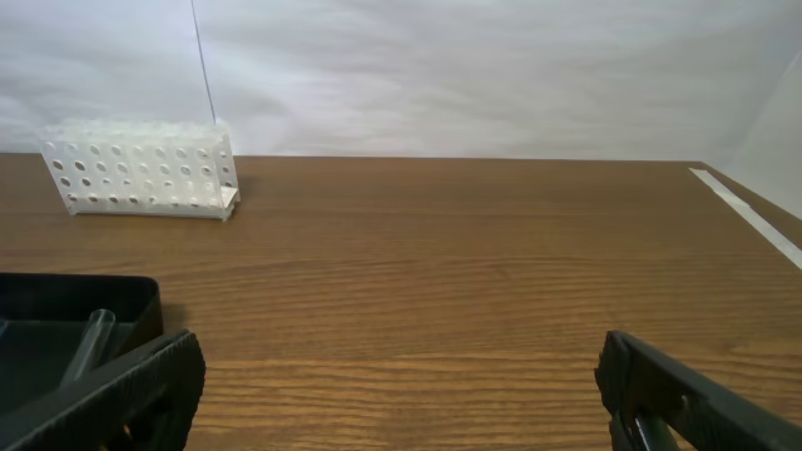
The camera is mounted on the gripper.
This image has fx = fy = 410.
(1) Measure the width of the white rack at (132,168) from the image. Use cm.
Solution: About 10 centimetres across.
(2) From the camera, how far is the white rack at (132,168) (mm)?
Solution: Estimated at 425 millimetres.
